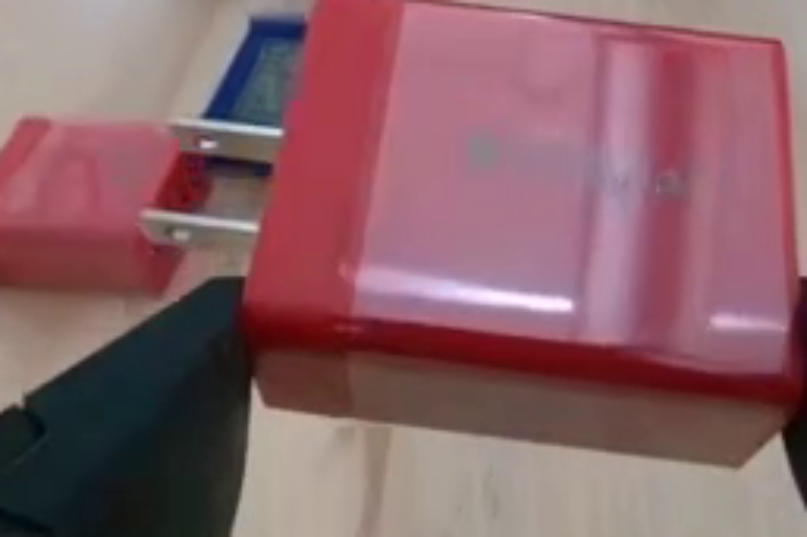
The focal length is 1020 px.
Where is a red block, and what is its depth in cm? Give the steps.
Position in the image: (73, 180)
Edge pixels: (77, 286), (86, 123)
Apparent size = sqrt((86 - 77)^2 + (286 - 123)^2) = 163 px
Actual size ≈ 4.7 cm
Depth = focal length * actual size / apparent size = 1020 * 4.7 / 163 = 29.4 cm
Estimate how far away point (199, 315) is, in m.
0.094
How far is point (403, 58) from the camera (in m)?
0.113
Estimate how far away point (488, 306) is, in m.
0.097
